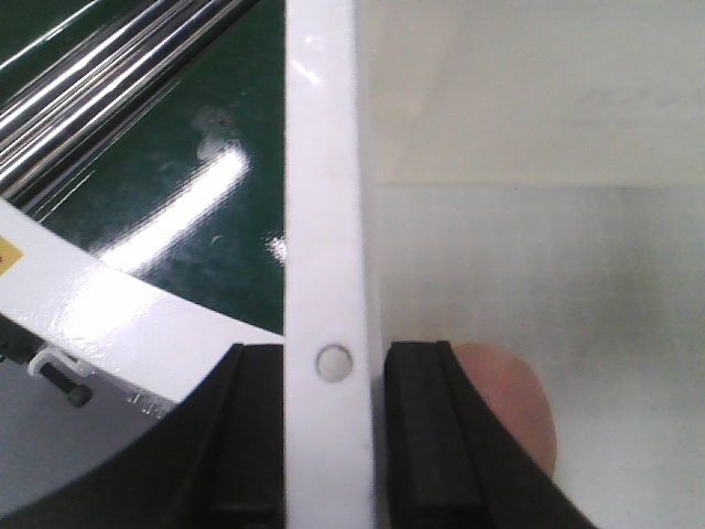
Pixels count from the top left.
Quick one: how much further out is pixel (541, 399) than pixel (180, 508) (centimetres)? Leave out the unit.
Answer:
21.8
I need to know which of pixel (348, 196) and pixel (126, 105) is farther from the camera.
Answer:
pixel (126, 105)
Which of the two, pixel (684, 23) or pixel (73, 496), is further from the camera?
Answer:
pixel (684, 23)
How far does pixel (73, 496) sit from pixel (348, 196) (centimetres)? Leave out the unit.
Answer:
5.9
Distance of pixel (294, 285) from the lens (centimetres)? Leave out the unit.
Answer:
8.9
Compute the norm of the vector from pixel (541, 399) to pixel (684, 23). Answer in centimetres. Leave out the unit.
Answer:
18.6
